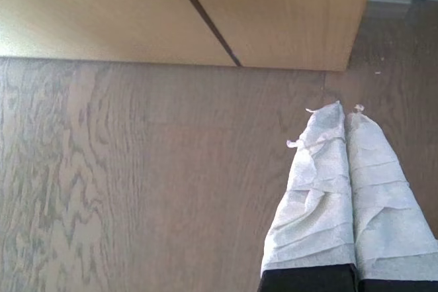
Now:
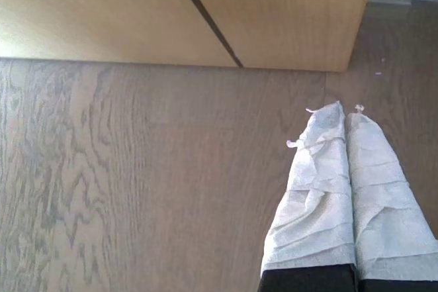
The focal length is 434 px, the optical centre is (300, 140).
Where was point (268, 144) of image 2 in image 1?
[267, 144]
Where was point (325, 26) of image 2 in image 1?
[324, 26]
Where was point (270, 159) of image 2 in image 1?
[269, 159]
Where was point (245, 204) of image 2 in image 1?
[244, 204]
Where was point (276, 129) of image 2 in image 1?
[275, 128]
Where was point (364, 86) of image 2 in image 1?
[363, 85]
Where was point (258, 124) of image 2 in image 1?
[257, 123]
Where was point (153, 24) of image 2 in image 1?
[151, 23]
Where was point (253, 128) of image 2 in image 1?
[251, 127]
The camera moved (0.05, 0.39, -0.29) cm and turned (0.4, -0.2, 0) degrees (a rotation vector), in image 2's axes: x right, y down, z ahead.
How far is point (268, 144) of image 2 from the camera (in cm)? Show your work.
Match in image 1: (267, 144)
Lens distortion: small
Corrected for the turn = (267, 144) rotated by (-0.4, 0.2, 0) degrees = (269, 147)
Parallax in y = 147 - 144 = 3 px, too small to triangulate
Estimated depth ≈ 68.0 cm
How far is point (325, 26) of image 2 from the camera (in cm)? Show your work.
Match in image 1: (324, 26)
Lens distortion: small
Corrected for the turn = (324, 26) rotated by (-0.4, 0.2, 0) degrees = (325, 29)
Parallax in y = 29 - 26 = 3 px, too small to triangulate
Estimated depth ≈ 47.2 cm
